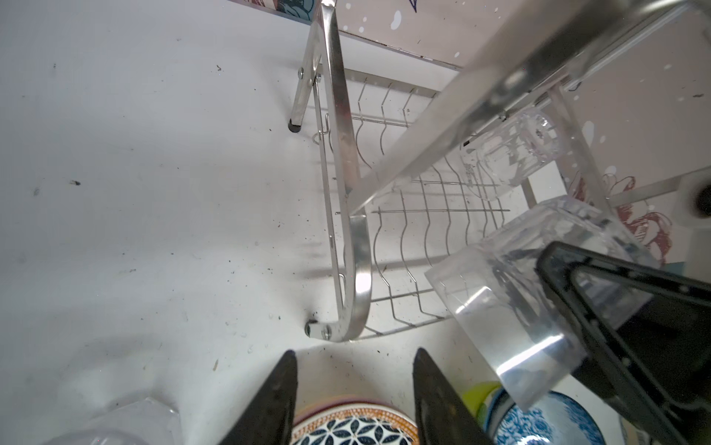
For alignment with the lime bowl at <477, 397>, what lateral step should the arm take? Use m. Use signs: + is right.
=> 0.13
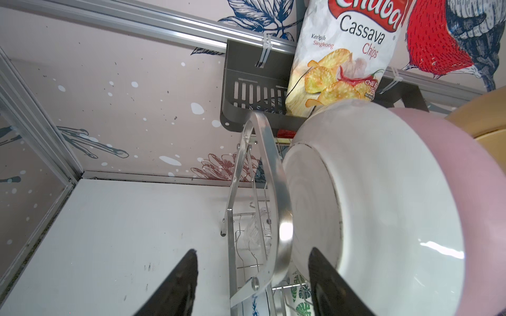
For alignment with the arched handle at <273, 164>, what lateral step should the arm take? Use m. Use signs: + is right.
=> 0.02
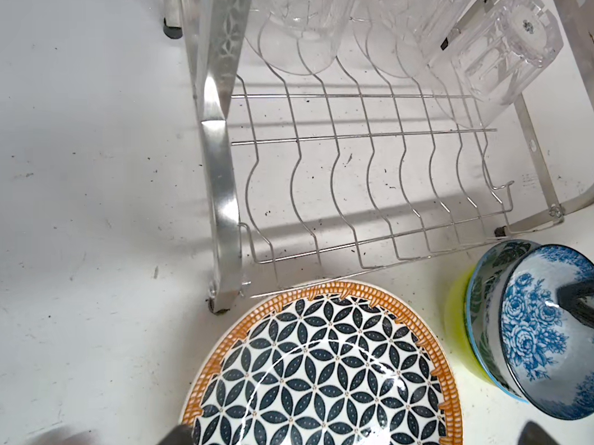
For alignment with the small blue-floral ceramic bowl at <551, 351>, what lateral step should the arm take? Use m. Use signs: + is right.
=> 0.17
